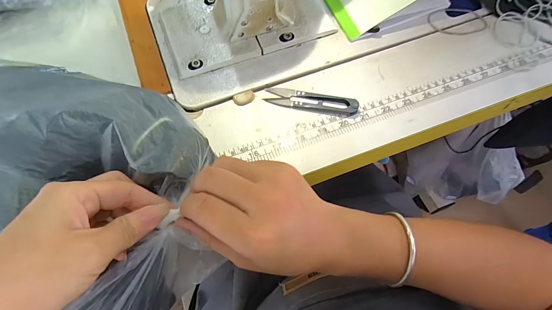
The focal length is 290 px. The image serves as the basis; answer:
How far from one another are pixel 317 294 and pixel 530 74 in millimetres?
337

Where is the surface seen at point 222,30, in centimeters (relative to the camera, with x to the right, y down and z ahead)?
(-6.2, -14.3, 33.1)

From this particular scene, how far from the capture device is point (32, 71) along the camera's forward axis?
0.29m

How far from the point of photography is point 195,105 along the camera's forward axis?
32.0cm

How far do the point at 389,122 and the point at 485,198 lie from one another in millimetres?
566

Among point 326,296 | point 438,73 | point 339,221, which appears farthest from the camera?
point 438,73

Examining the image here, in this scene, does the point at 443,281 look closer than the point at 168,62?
Yes

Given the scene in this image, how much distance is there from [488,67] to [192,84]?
1.114ft

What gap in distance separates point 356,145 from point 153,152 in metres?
0.19

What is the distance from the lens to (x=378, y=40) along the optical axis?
0.35m

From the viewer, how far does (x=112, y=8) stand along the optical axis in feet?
1.29

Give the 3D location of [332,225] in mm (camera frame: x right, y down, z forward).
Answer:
(40, 49, 203)

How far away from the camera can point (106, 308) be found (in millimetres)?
199

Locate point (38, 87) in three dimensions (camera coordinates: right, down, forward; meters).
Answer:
(-0.211, -0.061, 0.256)

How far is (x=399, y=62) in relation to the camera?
341mm

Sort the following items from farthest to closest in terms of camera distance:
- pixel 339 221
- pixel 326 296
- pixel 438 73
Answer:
pixel 438 73, pixel 326 296, pixel 339 221

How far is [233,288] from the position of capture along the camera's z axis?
35.6cm

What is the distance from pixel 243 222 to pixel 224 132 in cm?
15.8

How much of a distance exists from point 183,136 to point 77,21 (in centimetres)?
28.5

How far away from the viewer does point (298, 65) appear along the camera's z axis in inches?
13.38

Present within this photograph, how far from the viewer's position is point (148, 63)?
340mm

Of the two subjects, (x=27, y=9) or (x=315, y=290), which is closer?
(x=315, y=290)
